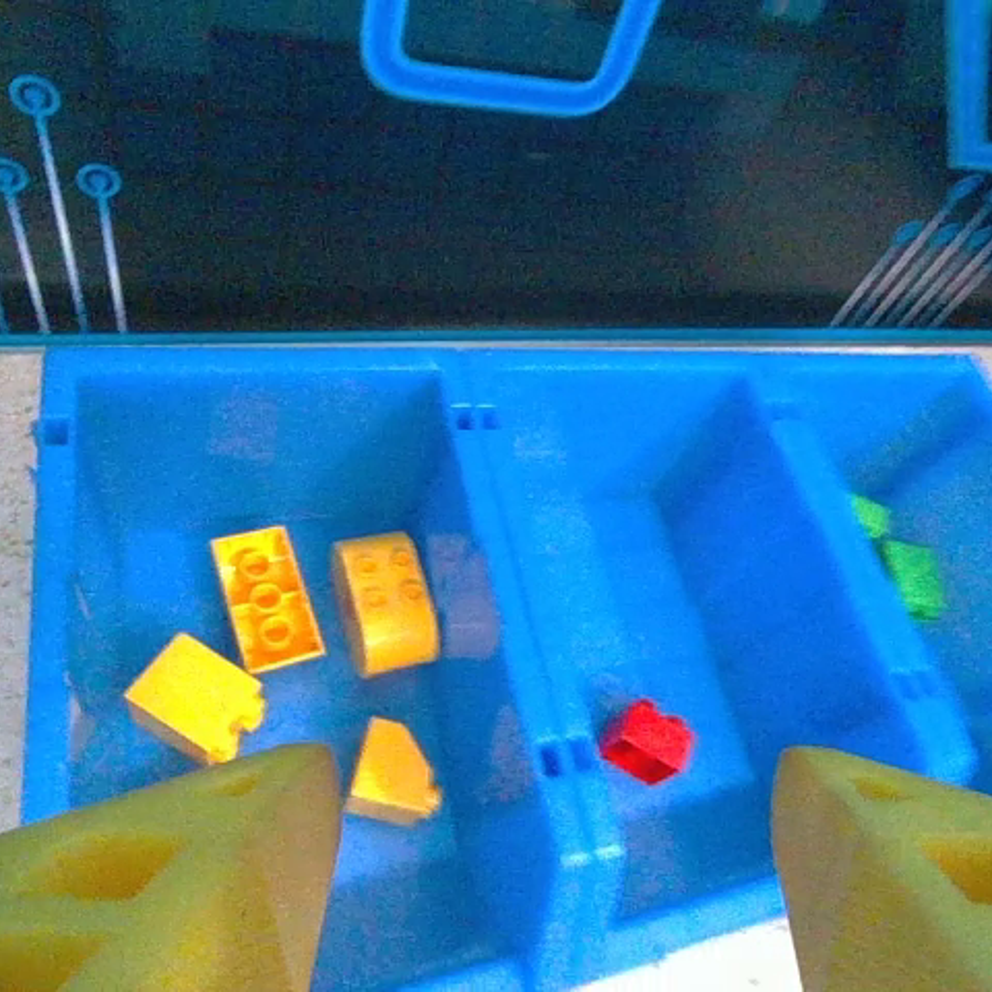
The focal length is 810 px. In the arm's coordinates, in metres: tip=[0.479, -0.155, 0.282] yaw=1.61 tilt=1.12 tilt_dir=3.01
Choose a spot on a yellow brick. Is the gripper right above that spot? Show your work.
Yellow brick: pixel (383, 594)
Going straight down, the gripper lands at: (324, 972)
Error right in the picture: about -0.003 m
Error up in the picture: about 0.136 m
Picture right, in the arm's axes = (cos(yaw), sin(yaw)) = (cos(1.61), sin(1.61)) = (-0.039, 0.999)
Picture up, in the arm's axes = (-sin(yaw), cos(yaw)) = (-0.999, -0.039)
Move = error right * picture right + error up * picture up = -0.003 * (-0.039, 0.999) + 0.136 * (-0.999, -0.039) = (-0.136, -0.008) m
Target = tip + move = (0.479, -0.155) + (-0.136, -0.008) = (0.343, -0.163) m
Distance to move = sqrt((-0.136)^2 + (-0.008)^2) = 0.136 m
Lined up (within 0.02 m)? 0.136 >= 0.02, so no
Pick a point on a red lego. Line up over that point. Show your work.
Red lego: pixel (649, 742)
Going straight down, the gripper lands at: (324, 972)
Error right in the picture: about 0.123 m
Error up in the picture: about 0.090 m
Picture right, in the arm's axes = (cos(yaw), sin(yaw)) = (cos(1.61), sin(1.61)) = (-0.039, 0.999)
Picture up, in the arm's axes = (-sin(yaw), cos(yaw)) = (-0.999, -0.039)
Move = error right * picture right + error up * picture up = 0.123 * (-0.039, 0.999) + 0.090 * (-0.999, -0.039) = (-0.095, 0.119) m
Target = tip + move = (0.479, -0.155) + (-0.095, 0.119) = (0.384, -0.036) m
Distance to move = sqrt((-0.095)^2 + 0.119^2) = 0.152 m
Lined up before moving (within 0.02 m)? 0.152 >= 0.02, so no
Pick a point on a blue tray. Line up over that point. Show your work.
Blue tray: pixel (631, 521)
Going straight down, the gripper lands at: (324, 972)
Error right in the picture: about 0.131 m
Error up in the picture: about 0.223 m
Picture right, in the arm's axes = (cos(yaw), sin(yaw)) = (cos(1.61), sin(1.61)) = (-0.039, 0.999)
Picture up, in the arm's axes = (-sin(yaw), cos(yaw)) = (-0.999, -0.039)
Move = error right * picture right + error up * picture up = 0.131 * (-0.039, 0.999) + 0.223 * (-0.999, -0.039) = (-0.228, 0.122) m
Target = tip + move = (0.479, -0.155) + (-0.228, 0.122) = (0.251, -0.033) m
Distance to move = sqrt((-0.228)^2 + 0.122^2) = 0.259 m
Lined up before moving (within 0.02 m)? 0.259 >= 0.02, so no
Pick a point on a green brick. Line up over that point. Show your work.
Green brick: pixel (910, 563)
Going straight down, the gripper lands at: (324, 972)
Error right in the picture: about 0.289 m
Error up in the picture: about 0.210 m
Picture right, in the arm's axes = (cos(yaw), sin(yaw)) = (cos(1.61), sin(1.61)) = (-0.039, 0.999)
Picture up, in the arm's axes = (-sin(yaw), cos(yaw)) = (-0.999, -0.039)
Move = error right * picture right + error up * picture up = 0.289 * (-0.039, 0.999) + 0.210 * (-0.999, -0.039) = (-0.221, 0.281) m
Target = tip + move = (0.479, -0.155) + (-0.221, 0.281) = (0.258, 0.126) m
Distance to move = sqrt((-0.221)^2 + 0.281^2) = 0.357 m
Lined up before moving (within 0.02 m)? 0.357 >= 0.02, so no
